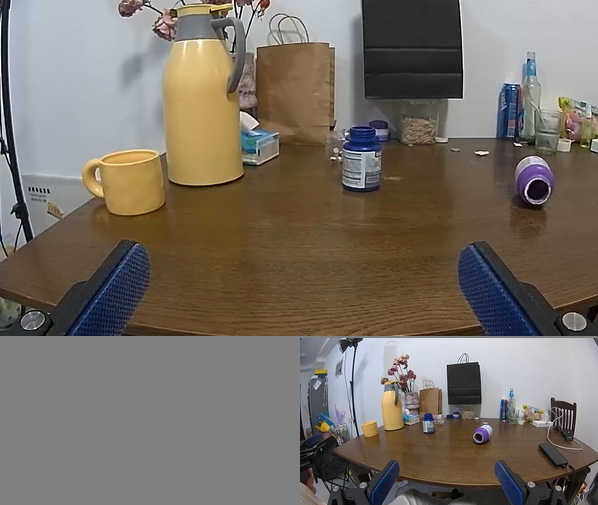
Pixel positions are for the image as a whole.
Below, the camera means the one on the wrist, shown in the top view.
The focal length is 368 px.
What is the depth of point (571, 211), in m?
0.43
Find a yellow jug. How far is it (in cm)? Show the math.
Location: (201, 98)
Endpoints: (162, 95), (236, 95)
Span in the image = 236 - 162 = 74 px
Real span ~ 12.5 cm
Depth = focal length * real span / span in the image = 368 * 12.5 / 74 = 62.2 cm
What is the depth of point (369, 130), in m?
0.56
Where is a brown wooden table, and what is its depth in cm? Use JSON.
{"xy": [281, 222], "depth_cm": 46.0}
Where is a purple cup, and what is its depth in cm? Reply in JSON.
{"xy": [533, 180], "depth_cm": 45.1}
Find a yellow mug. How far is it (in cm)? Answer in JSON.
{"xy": [127, 183], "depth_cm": 45.7}
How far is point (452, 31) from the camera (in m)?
0.82
